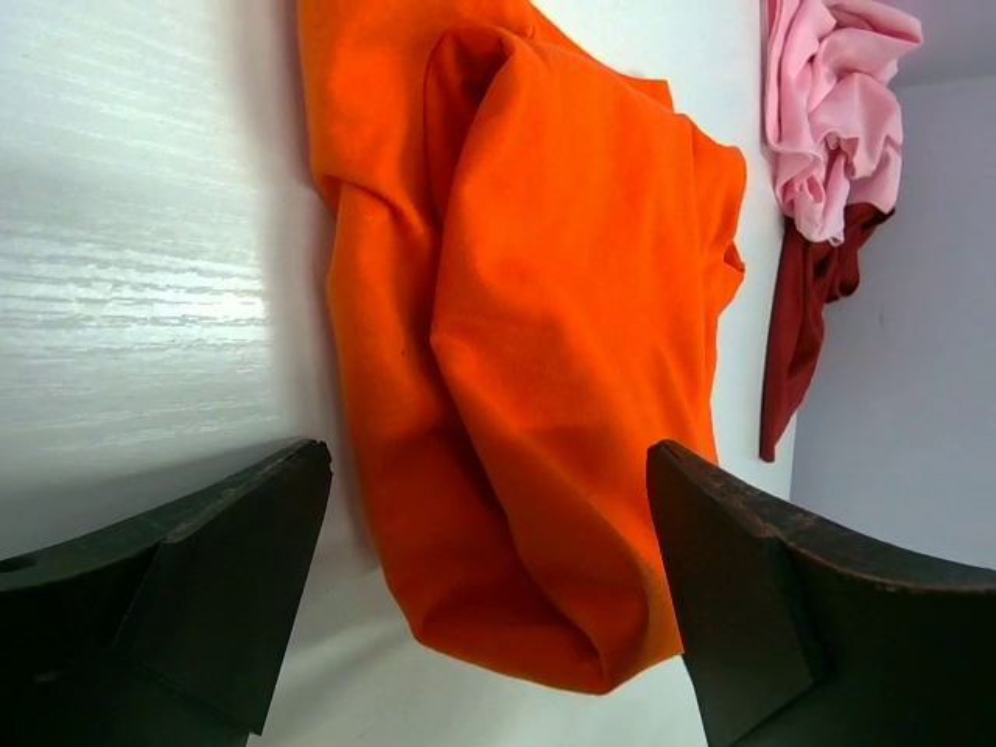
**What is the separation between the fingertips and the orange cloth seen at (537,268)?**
approx 4.7 centimetres

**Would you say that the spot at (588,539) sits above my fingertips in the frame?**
no

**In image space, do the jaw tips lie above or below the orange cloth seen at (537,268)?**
below

